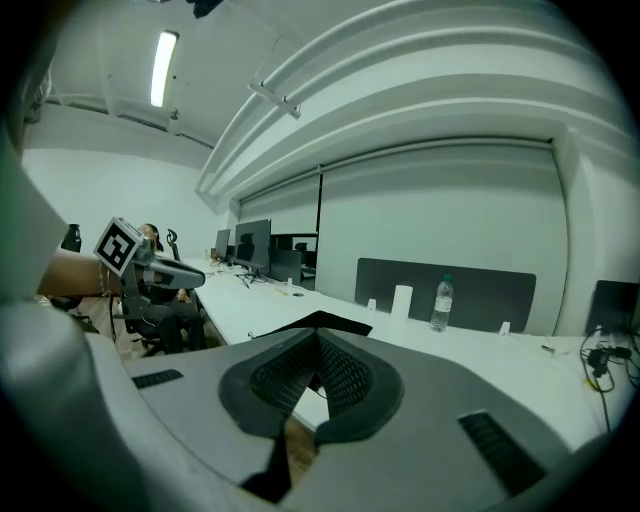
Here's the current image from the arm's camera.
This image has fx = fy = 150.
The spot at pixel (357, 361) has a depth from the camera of 6.5 cm.
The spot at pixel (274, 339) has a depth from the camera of 8.7 cm.
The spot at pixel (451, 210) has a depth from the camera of 65.3 cm.
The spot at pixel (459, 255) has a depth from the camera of 63.2 cm.
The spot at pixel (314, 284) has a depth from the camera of 128.9 cm.
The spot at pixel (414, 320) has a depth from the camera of 56.4 cm.
